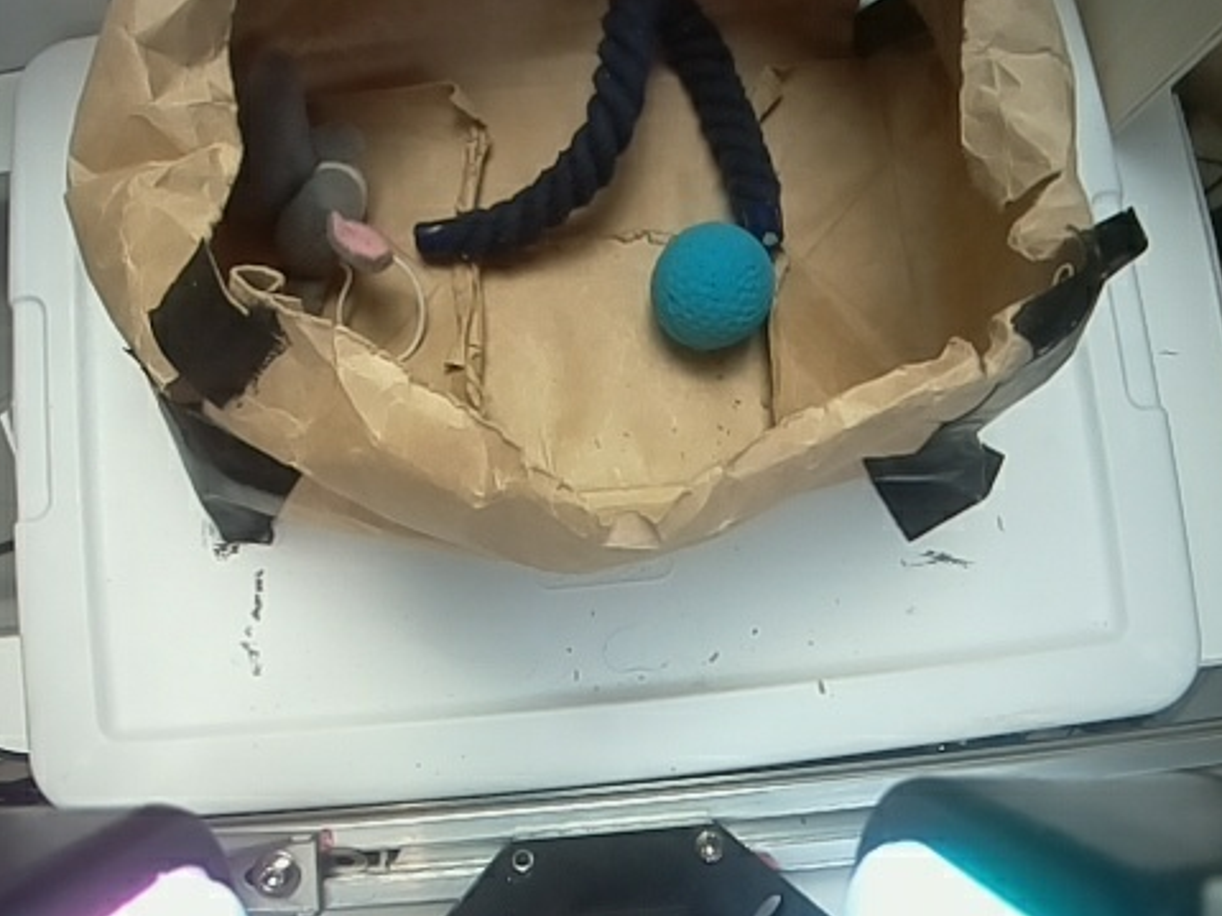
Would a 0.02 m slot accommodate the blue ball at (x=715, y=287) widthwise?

No

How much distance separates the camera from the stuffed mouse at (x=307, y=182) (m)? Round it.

0.27 m

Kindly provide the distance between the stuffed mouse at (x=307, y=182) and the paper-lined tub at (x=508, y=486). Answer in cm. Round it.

17 cm

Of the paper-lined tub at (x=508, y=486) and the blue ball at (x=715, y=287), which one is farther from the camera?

The blue ball

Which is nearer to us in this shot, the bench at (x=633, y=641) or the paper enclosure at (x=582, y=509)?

The paper enclosure

